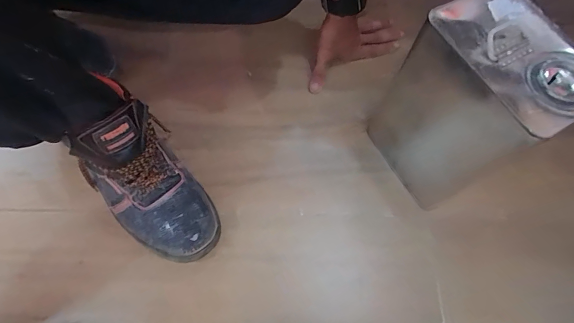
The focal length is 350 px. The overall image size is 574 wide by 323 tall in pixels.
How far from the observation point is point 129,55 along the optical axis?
559 millimetres

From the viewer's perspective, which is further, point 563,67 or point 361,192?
point 361,192

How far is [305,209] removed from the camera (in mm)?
503

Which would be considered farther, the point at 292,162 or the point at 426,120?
the point at 292,162

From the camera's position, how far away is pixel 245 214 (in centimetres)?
50.1

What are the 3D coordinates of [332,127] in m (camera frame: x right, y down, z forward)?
(0.071, -0.053, 0.549)

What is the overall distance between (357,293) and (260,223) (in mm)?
160

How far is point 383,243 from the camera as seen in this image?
1.593 ft

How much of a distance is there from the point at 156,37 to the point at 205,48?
0.08 m

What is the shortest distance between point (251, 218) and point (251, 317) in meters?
0.13

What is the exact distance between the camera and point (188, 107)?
0.56 meters

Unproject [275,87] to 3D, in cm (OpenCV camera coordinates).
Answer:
(-1.9, -12.5, 59.1)

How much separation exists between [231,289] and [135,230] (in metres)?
0.14

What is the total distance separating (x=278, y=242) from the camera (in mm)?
490

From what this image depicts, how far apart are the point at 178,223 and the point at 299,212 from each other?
0.17m

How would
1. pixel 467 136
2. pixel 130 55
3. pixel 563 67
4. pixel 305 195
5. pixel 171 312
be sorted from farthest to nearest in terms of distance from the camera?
pixel 130 55, pixel 305 195, pixel 171 312, pixel 467 136, pixel 563 67

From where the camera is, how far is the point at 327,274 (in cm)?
47.4

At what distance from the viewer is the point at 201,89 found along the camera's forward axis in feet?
1.88

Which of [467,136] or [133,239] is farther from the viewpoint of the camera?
[133,239]

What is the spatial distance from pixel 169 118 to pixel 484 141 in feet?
1.40

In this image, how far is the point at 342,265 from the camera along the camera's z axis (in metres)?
0.48

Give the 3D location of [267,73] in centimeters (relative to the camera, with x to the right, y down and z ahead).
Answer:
(-3.3, -15.1, 59.8)

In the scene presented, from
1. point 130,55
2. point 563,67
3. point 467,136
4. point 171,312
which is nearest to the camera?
point 563,67
